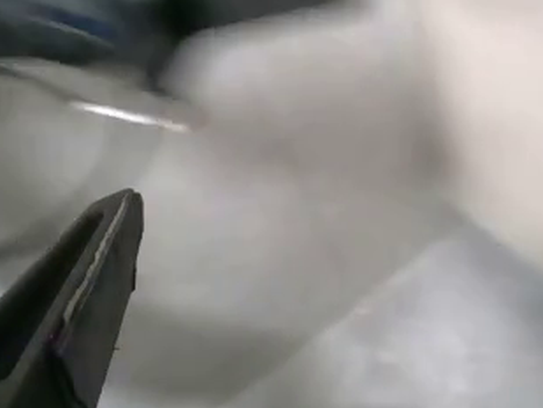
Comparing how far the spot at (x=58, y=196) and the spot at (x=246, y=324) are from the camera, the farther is the spot at (x=246, y=324).
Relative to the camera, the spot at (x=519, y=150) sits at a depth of 652 millimeters.
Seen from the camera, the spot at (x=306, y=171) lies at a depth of 787 millimeters.
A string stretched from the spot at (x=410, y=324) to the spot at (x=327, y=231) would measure 220 millimeters.
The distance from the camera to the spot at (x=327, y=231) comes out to 862 millimeters.
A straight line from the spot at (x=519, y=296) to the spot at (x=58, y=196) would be 675 millimeters long.
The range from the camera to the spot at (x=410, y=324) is 925 millimeters.
